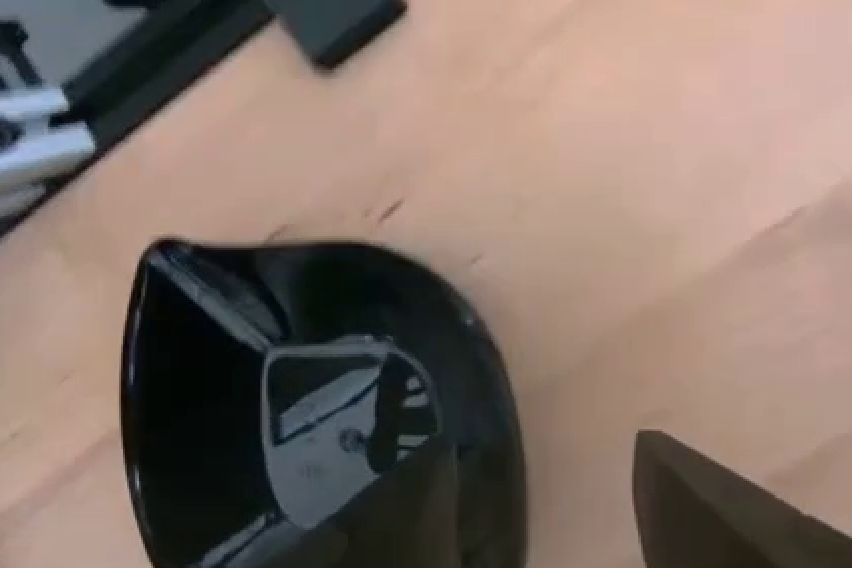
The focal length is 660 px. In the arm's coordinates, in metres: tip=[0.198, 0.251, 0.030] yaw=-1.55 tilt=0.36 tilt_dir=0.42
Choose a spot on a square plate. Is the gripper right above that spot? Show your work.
Square plate: at (303, 450)
Where the gripper would land: (561, 427)
Offset right in the picture ≈ -0.051 m
Offset up in the picture ≈ -0.003 m
Picture right, in the arm's axes = (cos(yaw), sin(yaw)) = (cos(-1.55), sin(-1.55)) = (0.021, -1.000)
Picture up, in the arm's axes = (-sin(yaw), cos(yaw)) = (1.000, 0.021)
Move = offset right * picture right + offset up * picture up = -0.051 * (0.021, -1.000) + (-0.003) * (1.000, 0.021) = (-0.004, 0.051) m
Goal = tip + move = (0.198, 0.251) + (-0.004, 0.051) = (0.194, 0.302) m
Distance to move = sqrt((-0.004)^2 + 0.051^2) = 0.051 m
Lined up (within 0.02 m)? 0.051 >= 0.02, so no
